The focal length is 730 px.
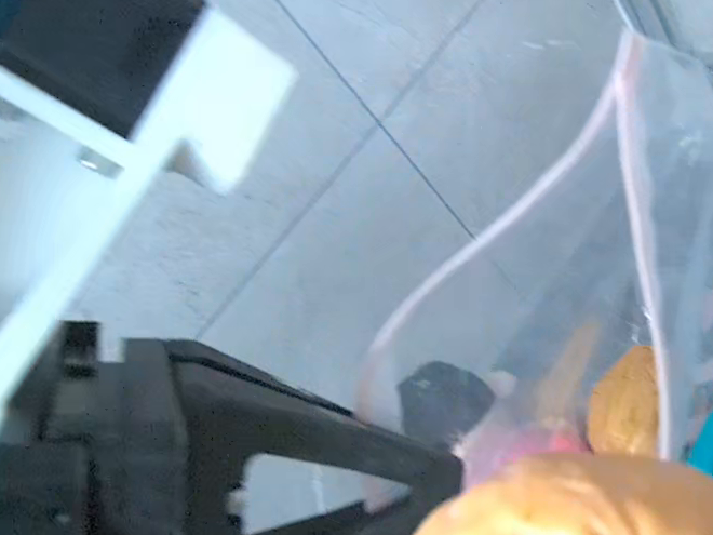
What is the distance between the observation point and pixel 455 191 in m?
0.66

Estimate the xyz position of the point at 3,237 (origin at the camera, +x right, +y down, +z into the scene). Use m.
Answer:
(-0.060, -0.004, 0.159)

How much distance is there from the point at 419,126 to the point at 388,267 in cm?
11.4

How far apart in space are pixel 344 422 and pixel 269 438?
1.8 centimetres

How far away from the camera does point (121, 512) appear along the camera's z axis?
6.26 inches

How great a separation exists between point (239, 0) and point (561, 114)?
293mm

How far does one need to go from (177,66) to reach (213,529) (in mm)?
90

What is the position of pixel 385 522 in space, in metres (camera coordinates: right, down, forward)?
(0.008, 0.063, 0.194)

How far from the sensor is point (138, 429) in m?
0.16

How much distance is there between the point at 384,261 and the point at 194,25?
0.49 meters

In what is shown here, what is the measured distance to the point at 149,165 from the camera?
0.15 metres

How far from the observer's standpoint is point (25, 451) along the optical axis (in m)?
0.15

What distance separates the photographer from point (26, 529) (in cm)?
14.9

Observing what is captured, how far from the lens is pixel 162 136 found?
15.4 cm

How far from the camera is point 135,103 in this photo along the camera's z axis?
0.15 m

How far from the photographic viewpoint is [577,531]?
0.07m

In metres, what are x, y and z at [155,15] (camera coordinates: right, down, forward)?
(-0.033, -0.042, 0.153)
